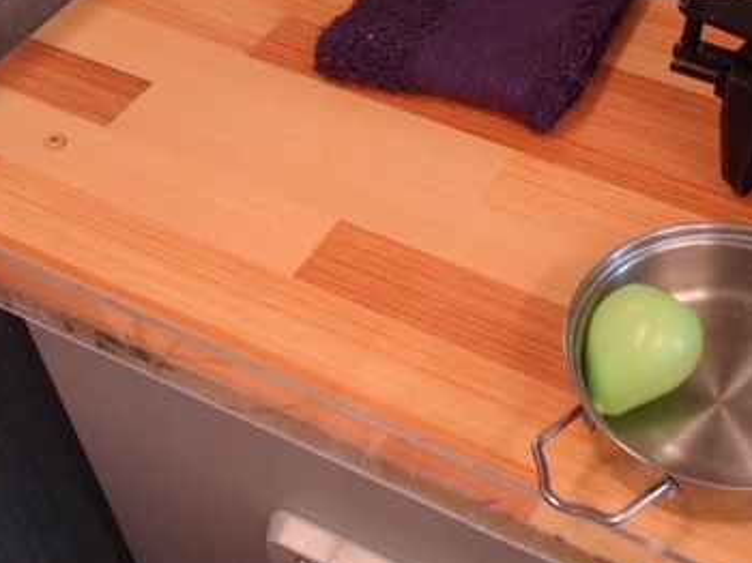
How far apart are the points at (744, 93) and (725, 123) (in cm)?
1.6
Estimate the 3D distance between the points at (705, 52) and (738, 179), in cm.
4.8
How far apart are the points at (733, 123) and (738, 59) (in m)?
0.02
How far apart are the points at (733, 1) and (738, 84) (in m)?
0.03
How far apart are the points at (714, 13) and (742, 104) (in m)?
0.03
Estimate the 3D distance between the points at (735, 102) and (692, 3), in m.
0.04
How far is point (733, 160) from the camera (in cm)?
46.4
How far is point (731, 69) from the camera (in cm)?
44.4
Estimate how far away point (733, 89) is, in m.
0.45
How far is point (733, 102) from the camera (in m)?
0.45
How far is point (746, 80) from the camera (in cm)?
44.2
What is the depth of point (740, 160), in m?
0.46
